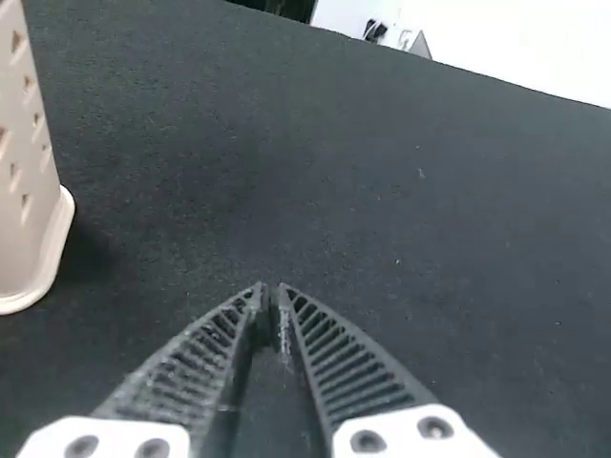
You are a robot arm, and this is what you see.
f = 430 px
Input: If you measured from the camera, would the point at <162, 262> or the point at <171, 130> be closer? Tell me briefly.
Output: The point at <162, 262>, I think.
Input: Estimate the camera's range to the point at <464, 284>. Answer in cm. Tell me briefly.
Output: Approximately 25.7 centimeters.
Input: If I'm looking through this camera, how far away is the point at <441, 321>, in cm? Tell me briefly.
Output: Depth: 23.7 centimeters.
